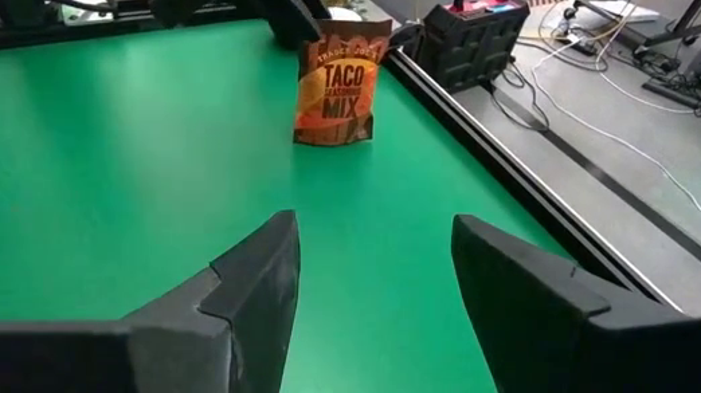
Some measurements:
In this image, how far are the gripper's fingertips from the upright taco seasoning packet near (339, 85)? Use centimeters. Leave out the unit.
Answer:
27.7
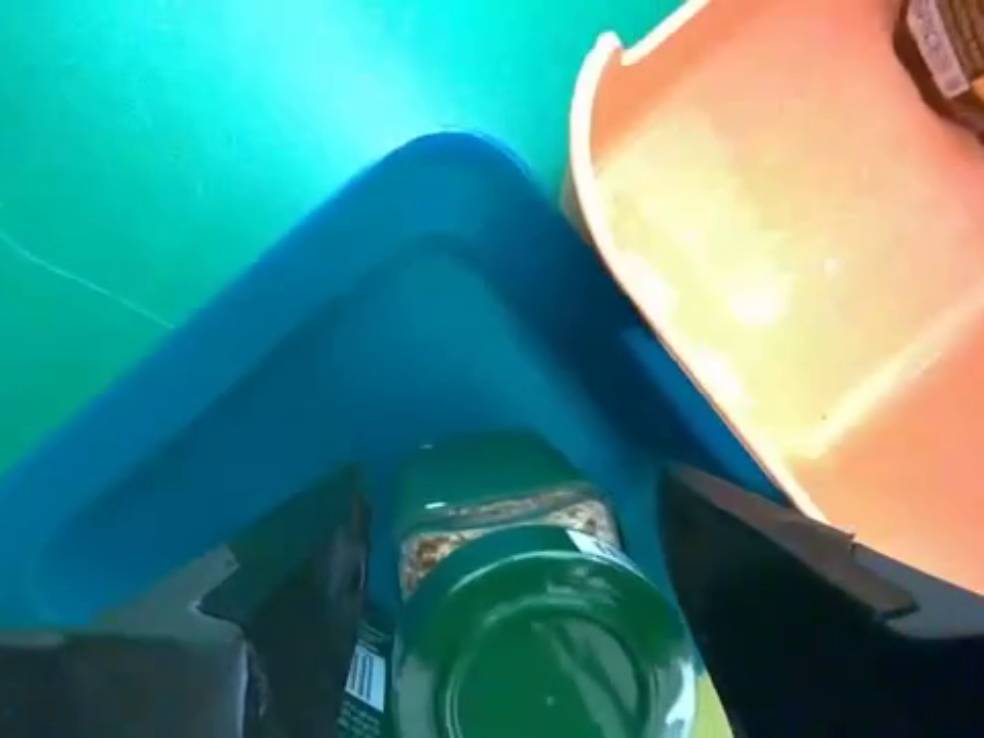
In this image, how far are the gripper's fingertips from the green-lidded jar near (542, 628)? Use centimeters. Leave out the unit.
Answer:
2.2
